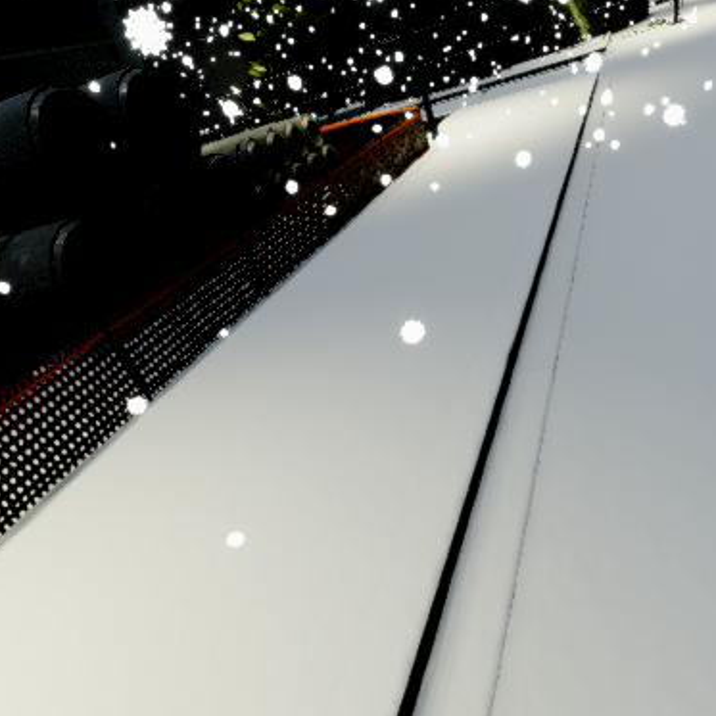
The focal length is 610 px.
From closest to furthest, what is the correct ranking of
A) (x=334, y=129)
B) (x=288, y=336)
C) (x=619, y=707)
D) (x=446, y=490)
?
(x=619, y=707)
(x=446, y=490)
(x=288, y=336)
(x=334, y=129)

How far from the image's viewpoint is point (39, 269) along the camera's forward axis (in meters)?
10.6

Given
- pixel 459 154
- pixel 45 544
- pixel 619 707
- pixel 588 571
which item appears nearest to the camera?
pixel 619 707

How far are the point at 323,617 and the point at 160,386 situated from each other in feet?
17.1

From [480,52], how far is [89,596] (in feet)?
118

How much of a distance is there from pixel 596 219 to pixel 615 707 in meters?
7.87

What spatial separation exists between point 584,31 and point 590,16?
259 centimetres

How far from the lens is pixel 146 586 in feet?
14.8

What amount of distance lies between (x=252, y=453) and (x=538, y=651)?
11.0 ft

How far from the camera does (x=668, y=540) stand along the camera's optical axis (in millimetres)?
3426

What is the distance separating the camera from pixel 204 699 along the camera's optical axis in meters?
3.36

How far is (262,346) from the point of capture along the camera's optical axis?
8.26m

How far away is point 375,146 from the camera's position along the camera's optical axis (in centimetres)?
1482

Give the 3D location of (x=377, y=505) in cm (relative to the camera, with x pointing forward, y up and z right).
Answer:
(436, -108, 15)

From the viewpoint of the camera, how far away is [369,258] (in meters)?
10.3

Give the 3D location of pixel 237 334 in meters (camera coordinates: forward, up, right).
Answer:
(9.03, 0.25, -1.61)

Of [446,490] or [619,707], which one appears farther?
[446,490]

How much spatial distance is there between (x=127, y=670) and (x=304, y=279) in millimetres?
7385

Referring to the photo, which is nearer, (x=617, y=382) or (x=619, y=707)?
(x=619, y=707)

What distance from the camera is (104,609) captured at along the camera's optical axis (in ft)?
14.5

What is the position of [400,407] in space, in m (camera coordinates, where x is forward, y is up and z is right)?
(5.54, -0.47, 0.40)

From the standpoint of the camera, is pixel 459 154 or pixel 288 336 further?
pixel 459 154

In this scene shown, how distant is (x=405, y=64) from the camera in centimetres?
3703
